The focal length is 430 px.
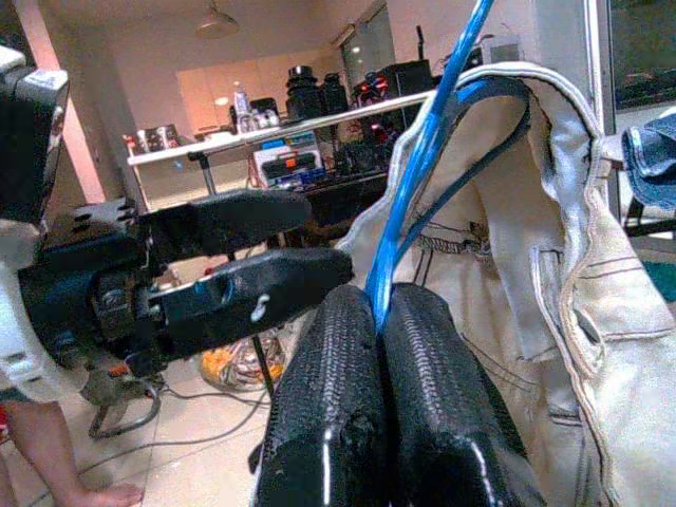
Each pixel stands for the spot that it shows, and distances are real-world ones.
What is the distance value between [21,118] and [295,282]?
8.6cm

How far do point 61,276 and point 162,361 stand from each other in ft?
0.13

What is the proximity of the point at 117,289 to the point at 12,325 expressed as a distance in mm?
29

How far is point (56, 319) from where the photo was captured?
5.00 inches

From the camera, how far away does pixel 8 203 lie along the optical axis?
11.8 centimetres

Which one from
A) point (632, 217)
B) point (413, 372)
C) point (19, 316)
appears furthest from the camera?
point (632, 217)

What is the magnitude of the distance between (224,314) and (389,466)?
0.265ft

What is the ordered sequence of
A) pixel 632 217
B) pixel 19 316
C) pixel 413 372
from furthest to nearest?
pixel 632 217, pixel 19 316, pixel 413 372

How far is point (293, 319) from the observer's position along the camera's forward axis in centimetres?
14.4

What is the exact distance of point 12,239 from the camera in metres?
0.12

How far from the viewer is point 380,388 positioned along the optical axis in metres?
0.07

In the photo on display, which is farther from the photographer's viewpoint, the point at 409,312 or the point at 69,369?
the point at 69,369

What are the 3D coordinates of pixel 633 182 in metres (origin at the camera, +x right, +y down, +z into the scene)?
(0.396, -0.088, 0.562)

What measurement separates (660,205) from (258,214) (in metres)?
0.51

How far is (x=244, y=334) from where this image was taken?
0.14 metres

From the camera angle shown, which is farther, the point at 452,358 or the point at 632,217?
the point at 632,217

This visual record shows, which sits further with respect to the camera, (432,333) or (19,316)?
(19,316)

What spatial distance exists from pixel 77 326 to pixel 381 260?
0.10m

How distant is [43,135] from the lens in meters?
0.12

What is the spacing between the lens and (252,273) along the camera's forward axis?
129 mm

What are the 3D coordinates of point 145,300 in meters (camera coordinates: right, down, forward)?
(-0.062, 0.017, 0.135)

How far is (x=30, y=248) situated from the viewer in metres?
0.13

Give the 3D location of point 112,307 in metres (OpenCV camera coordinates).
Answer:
(-0.070, 0.019, 0.130)
